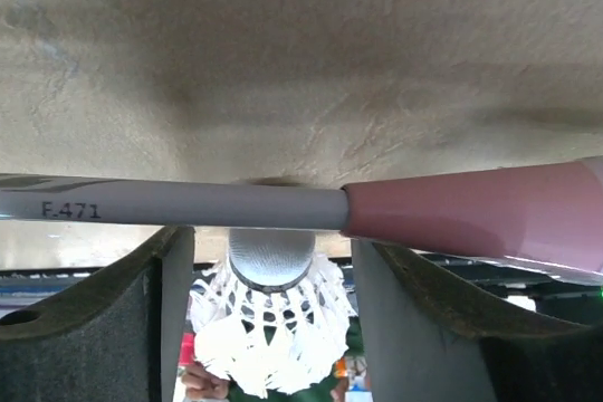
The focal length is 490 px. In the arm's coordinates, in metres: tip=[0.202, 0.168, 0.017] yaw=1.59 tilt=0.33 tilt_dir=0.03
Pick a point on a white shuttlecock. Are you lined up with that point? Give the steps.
White shuttlecock: at (274, 287)
Spot straight below the gripper: (272, 225)
Offset right in the image ≈ 0.001 m
Offset up in the image ≈ -0.004 m
Image right, in the arm's axes = (cos(yaw), sin(yaw)) = (cos(1.59), sin(1.59)) = (-0.019, 1.000)
Image up, in the arm's axes = (-sin(yaw), cos(yaw)) = (-1.000, -0.019)
Move = offset right × image right + offset up × image up = 0.001 × (-0.019, 1.000) + (-0.004) × (-1.000, -0.019) = (0.004, 0.001) m
Target = tip + move = (0.202, 0.168) + (0.004, 0.001) = (0.206, 0.169) m
Length of the move = √(0.004² + 0.001²) = 0.004 m
Lined up (within 0.02 m)? 0.004 < 0.02, so yes
